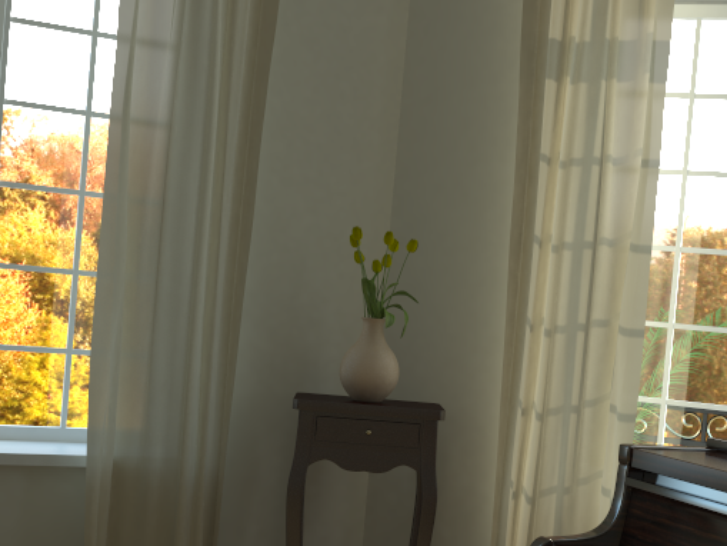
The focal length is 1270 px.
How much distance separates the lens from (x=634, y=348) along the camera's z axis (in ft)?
14.0

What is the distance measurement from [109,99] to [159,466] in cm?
138

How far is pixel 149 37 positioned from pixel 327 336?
1236mm

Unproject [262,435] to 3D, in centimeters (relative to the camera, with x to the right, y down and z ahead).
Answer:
(-37, 60, 469)

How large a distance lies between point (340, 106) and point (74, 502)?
1.71 m

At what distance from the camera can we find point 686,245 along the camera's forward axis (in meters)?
4.70

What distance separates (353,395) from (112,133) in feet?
3.91

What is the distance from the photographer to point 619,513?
3.20m

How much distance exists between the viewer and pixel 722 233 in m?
4.65

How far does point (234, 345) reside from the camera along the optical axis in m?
4.47

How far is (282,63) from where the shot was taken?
4704 mm

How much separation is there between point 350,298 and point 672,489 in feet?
6.37

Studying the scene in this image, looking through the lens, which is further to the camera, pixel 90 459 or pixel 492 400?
pixel 492 400

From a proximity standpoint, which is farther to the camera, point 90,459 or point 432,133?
point 432,133

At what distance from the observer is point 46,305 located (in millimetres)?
4730

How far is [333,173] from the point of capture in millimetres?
4774

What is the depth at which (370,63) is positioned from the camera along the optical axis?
482 centimetres

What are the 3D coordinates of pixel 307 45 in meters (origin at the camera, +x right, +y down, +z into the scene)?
(-0.20, -0.83, 4.74)

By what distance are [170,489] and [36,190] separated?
1197 mm

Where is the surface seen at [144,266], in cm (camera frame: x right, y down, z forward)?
(-73, -2, 439)

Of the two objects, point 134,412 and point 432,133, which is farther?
point 432,133
